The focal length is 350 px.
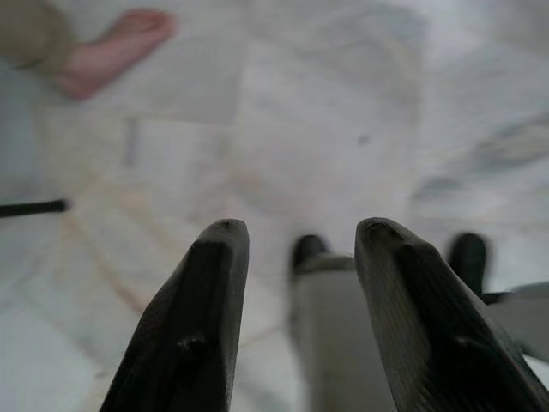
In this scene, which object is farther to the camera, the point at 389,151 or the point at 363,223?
the point at 389,151

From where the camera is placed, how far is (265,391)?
60.2cm

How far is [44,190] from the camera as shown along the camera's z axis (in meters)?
0.800

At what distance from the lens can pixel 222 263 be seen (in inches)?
2.73

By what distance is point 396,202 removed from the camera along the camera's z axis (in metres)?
0.607

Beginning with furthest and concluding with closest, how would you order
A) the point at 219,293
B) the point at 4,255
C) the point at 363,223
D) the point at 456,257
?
the point at 4,255 → the point at 456,257 → the point at 363,223 → the point at 219,293

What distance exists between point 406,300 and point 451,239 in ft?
1.973

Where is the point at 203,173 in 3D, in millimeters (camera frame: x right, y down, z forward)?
(-135, -64, 631)

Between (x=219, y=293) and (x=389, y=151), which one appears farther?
(x=389, y=151)

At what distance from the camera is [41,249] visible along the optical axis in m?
0.753

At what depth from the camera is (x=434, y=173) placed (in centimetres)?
60.6

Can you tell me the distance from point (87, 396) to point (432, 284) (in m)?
0.759

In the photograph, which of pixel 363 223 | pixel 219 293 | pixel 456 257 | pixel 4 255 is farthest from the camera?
pixel 4 255

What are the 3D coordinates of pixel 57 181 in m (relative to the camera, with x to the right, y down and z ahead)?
(-0.509, -0.064, 0.796)

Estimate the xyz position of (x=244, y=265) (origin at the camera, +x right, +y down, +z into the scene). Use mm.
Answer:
(-9, 15, 93)

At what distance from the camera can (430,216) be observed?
0.603 m

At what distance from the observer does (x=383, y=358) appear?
0.081 meters

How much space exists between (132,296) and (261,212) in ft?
0.920

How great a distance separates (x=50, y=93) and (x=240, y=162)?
55.4 centimetres

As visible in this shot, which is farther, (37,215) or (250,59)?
(37,215)

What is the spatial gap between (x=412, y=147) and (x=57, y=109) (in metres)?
0.799

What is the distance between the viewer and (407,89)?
618mm

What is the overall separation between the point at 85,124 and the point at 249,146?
1.435 feet
